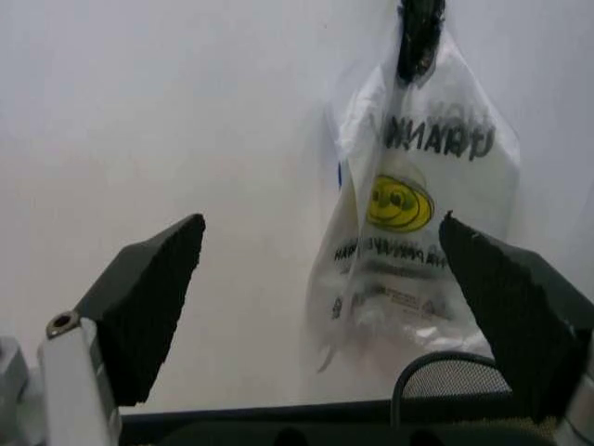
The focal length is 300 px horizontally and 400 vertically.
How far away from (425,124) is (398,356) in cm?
33.0

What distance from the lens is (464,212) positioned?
0.453 m

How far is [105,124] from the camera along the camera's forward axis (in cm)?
41.9

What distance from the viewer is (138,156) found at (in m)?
0.435

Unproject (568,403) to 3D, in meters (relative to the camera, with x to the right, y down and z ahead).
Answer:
(0.070, 0.034, 0.077)

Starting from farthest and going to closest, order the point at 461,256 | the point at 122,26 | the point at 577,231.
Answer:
the point at 577,231
the point at 122,26
the point at 461,256

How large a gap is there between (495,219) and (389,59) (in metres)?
0.236

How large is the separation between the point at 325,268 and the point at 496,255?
357 mm

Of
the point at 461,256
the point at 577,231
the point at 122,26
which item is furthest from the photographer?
the point at 577,231

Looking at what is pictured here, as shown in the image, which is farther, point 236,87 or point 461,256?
point 236,87

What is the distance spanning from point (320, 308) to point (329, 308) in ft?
0.058

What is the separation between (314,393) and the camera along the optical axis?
0.578m

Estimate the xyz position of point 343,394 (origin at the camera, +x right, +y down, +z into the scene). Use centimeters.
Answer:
(9.6, 24.6, 58.9)

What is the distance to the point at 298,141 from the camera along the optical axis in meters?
0.459

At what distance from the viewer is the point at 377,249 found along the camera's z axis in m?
0.499

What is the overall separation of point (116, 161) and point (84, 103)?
0.067 meters

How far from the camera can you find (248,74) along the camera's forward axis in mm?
427

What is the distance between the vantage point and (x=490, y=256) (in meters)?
0.096

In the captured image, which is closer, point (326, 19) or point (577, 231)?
point (326, 19)

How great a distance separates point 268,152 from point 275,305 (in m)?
0.195

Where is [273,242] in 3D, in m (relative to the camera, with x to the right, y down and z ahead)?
(-0.035, 0.020, 0.493)

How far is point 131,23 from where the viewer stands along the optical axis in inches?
15.49

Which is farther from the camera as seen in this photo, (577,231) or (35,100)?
(577,231)
